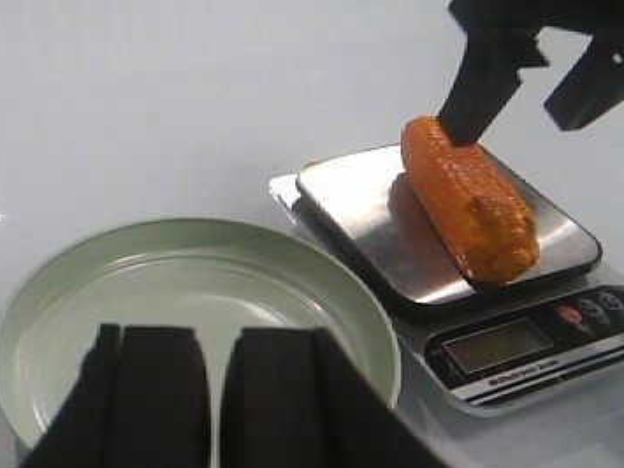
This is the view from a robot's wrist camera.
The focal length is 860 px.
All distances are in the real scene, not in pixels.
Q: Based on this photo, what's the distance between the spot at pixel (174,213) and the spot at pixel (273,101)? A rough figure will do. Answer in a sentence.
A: The spot at pixel (174,213) and the spot at pixel (273,101) sit about 17 centimeters from each other.
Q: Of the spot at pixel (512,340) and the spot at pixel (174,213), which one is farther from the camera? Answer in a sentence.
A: Given the spot at pixel (174,213) and the spot at pixel (512,340), the farther one from the lens is the spot at pixel (174,213).
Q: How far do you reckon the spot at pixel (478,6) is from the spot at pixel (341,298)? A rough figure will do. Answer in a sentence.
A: Going straight from the spot at pixel (478,6) to the spot at pixel (341,298) covers 17 centimeters.
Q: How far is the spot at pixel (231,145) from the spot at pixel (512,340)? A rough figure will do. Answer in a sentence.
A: In the real scene, the spot at pixel (231,145) and the spot at pixel (512,340) are separated by 26 centimeters, point to point.
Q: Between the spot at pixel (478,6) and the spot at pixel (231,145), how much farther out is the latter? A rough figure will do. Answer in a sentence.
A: The distance from the camera to the spot at pixel (231,145) exceeds that to the spot at pixel (478,6) by 23 centimeters.
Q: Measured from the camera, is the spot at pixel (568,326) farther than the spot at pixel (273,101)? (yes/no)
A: no
